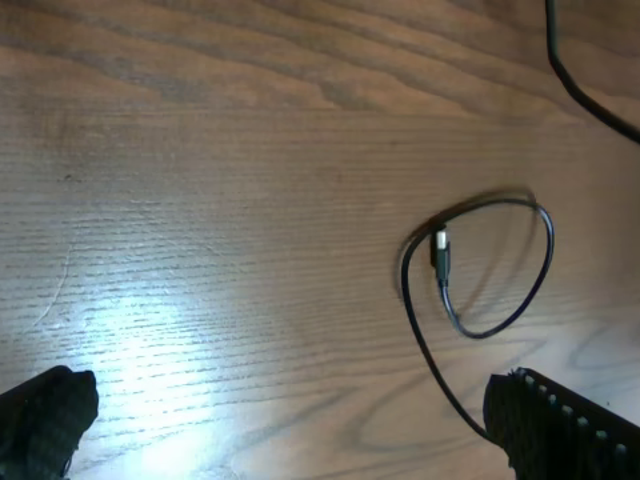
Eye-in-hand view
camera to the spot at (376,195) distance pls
Roughly 25.4 centimeters from the viewpoint.
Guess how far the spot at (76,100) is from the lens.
17.1 centimeters or so.
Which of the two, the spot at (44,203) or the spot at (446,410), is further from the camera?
It would be the spot at (446,410).
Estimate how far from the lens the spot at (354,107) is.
The depth is 22.9 centimeters.
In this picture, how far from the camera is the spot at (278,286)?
Its depth is about 24.3 centimeters.
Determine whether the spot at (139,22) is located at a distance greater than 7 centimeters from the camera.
yes
